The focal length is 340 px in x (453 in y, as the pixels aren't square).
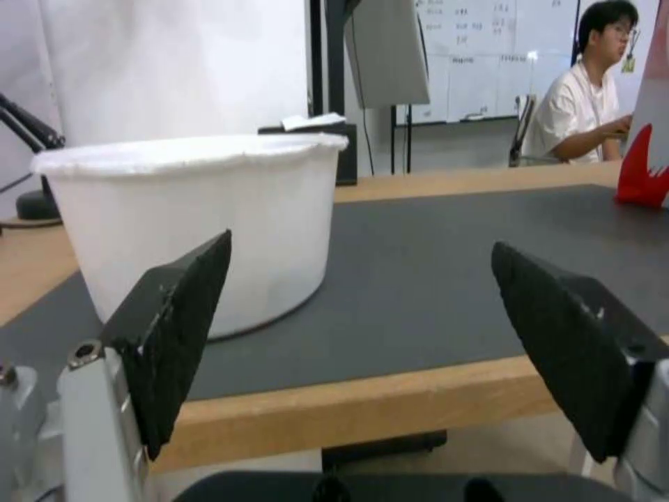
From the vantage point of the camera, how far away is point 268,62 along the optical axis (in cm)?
76.6

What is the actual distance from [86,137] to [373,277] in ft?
2.45

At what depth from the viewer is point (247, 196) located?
21.4 cm

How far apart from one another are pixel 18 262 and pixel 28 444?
1.457 feet

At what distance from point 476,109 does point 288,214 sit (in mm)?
3040

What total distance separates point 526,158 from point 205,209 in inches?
91.50

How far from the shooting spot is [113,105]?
739 mm

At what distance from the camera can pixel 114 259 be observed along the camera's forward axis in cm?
21.9

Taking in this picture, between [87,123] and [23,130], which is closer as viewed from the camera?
[23,130]

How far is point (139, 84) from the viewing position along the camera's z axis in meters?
0.74

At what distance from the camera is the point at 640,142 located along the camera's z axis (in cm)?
47.9

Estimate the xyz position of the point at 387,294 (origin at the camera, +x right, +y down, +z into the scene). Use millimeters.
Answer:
(49, 28, 302)

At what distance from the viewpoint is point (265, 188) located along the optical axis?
21.8 cm

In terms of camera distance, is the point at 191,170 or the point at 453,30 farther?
the point at 453,30

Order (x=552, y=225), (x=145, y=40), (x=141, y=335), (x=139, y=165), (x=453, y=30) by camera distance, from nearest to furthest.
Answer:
(x=141, y=335)
(x=139, y=165)
(x=552, y=225)
(x=145, y=40)
(x=453, y=30)

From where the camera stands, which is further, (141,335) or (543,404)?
(543,404)

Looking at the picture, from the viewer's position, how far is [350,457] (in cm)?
115.2

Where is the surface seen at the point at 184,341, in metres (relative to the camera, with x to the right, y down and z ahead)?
(-0.042, 0.019, 0.096)

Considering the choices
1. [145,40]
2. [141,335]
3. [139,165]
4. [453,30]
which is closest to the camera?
[141,335]

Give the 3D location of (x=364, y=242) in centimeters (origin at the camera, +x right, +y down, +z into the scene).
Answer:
(3.9, -1.0, 41.3)

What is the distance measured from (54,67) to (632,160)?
3.508ft

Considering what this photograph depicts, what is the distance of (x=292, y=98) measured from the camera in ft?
2.59

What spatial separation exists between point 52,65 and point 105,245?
2.374 ft
